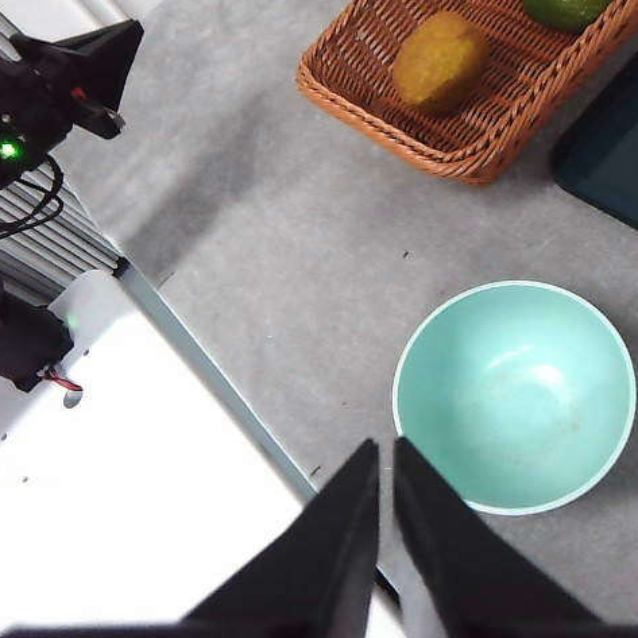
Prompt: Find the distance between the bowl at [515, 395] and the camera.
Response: I'd say 35.8 cm.

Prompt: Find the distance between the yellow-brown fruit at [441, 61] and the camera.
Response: I'd say 41.7 cm.

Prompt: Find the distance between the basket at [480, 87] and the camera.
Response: I'd say 45.4 cm.

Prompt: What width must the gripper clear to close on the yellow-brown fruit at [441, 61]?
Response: It measures about 6.0 cm.

